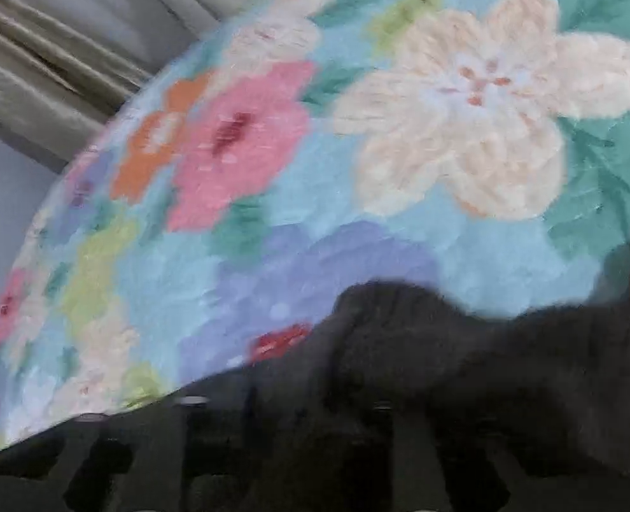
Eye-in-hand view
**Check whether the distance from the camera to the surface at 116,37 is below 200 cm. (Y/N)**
Y

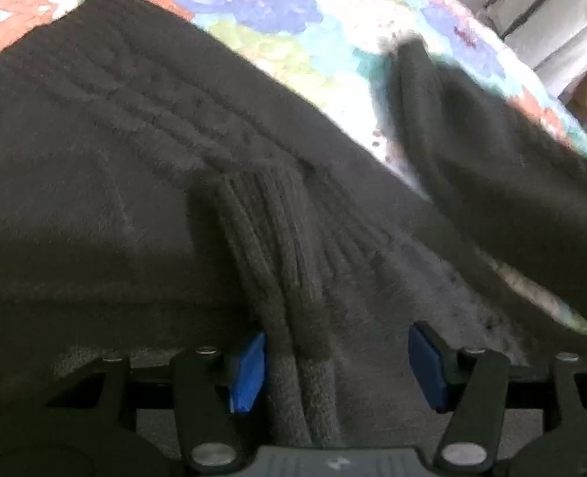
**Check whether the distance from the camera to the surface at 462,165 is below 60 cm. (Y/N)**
Y

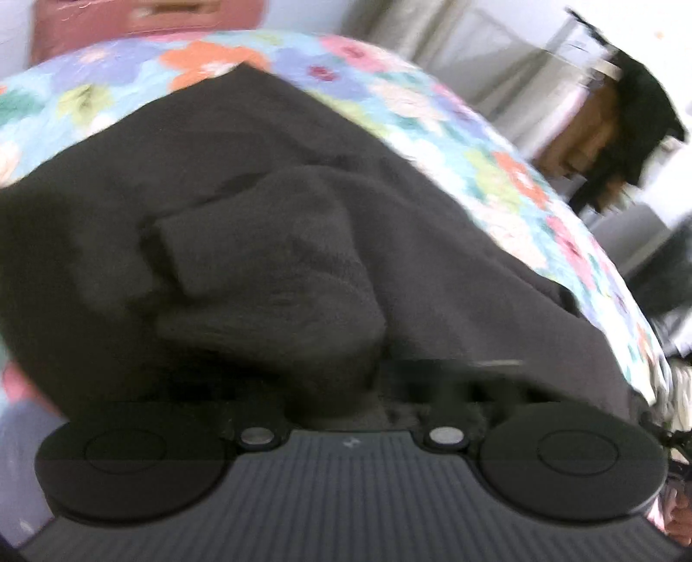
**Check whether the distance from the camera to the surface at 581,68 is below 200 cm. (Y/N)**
Y

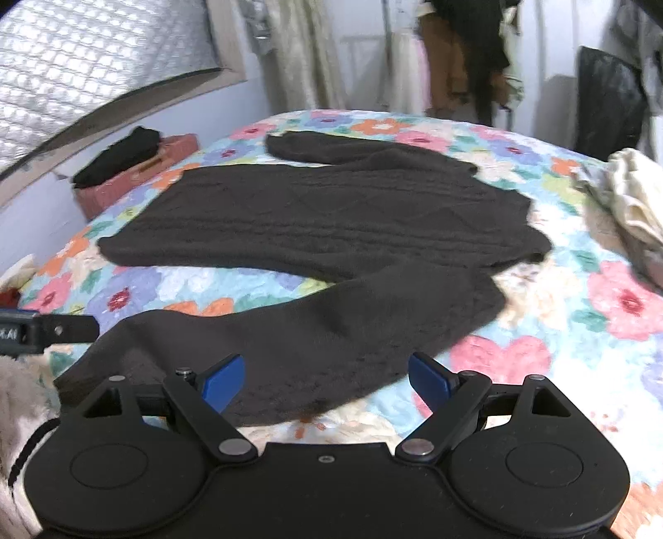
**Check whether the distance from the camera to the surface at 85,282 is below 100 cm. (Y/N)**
Y

